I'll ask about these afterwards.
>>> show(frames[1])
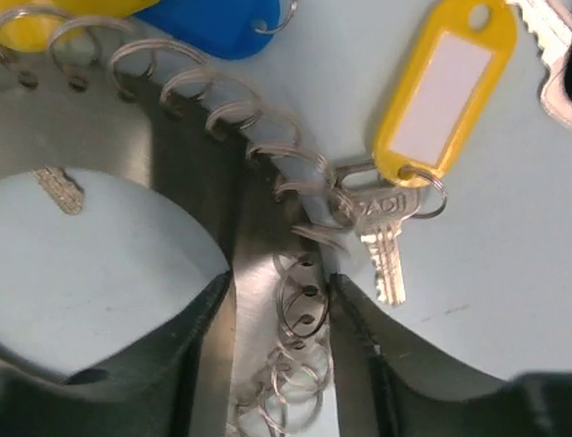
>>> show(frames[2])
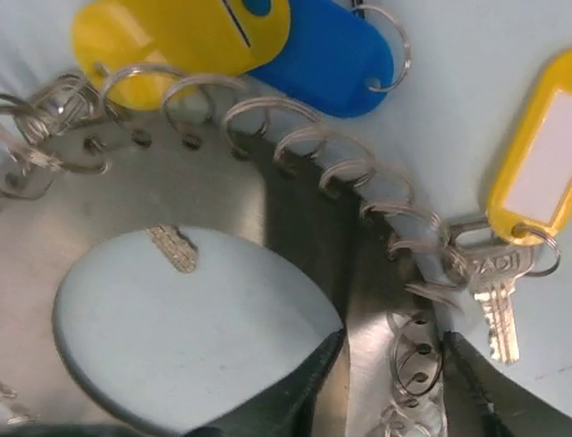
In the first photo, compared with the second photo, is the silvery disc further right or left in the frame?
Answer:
Left.
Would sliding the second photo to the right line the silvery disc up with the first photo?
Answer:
No.
